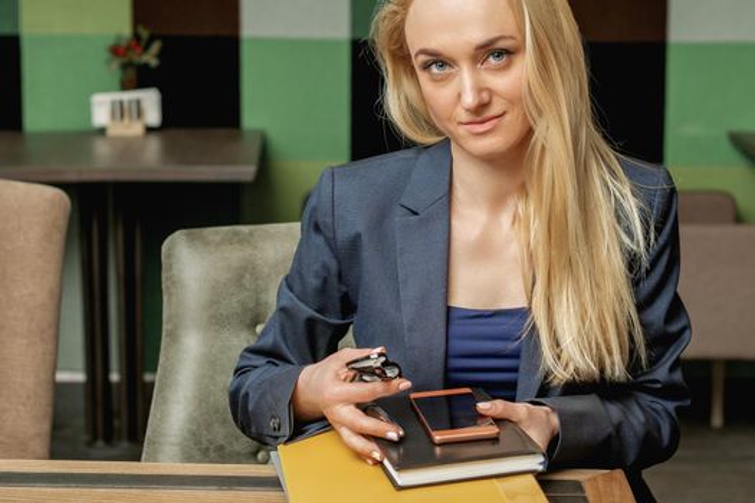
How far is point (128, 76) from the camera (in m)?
4.637
